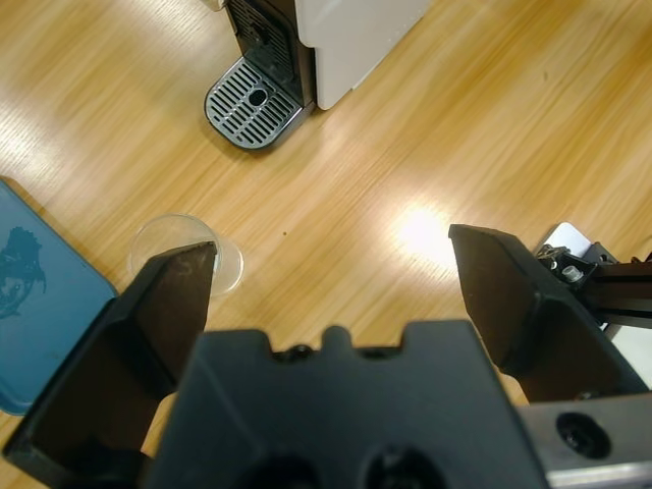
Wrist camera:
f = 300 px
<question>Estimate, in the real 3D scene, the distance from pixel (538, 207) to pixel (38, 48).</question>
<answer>Best guess: 59.4cm.</answer>
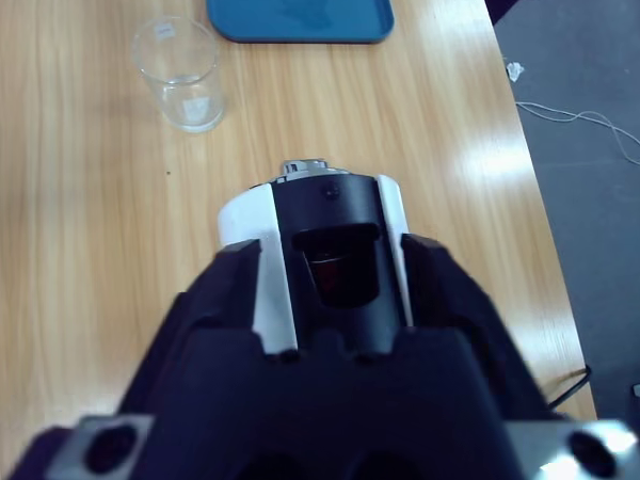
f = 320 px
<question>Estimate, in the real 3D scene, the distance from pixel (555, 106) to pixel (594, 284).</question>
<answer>Best guess: 83.4cm.</answer>
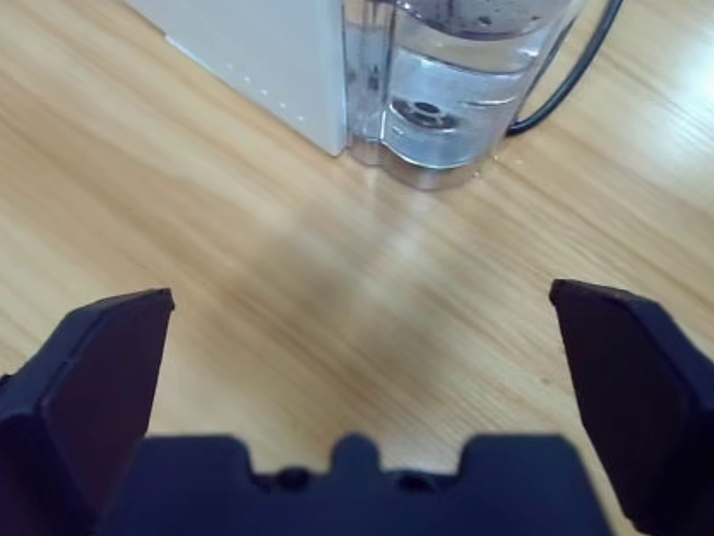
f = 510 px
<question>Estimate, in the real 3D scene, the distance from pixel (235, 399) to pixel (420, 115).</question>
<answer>Best guess: 15.9cm.</answer>
